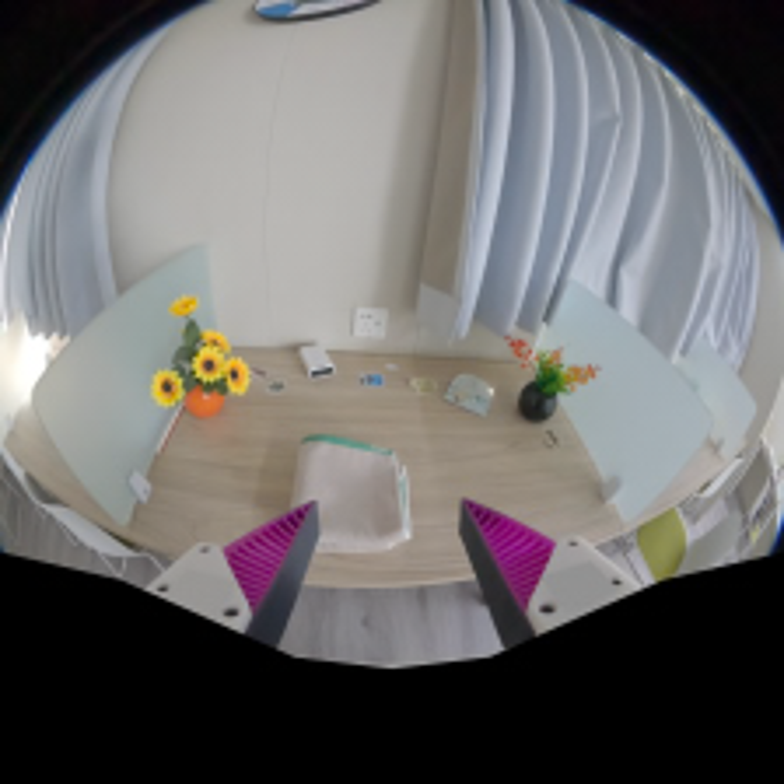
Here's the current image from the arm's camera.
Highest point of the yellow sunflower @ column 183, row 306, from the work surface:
27.2 cm
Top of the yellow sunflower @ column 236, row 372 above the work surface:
14.9 cm
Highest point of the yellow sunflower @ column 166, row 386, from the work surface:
17.8 cm
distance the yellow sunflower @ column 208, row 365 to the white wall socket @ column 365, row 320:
43.5 cm
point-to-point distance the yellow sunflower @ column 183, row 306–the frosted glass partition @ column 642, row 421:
91.5 cm
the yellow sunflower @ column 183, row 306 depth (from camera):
43.6 cm
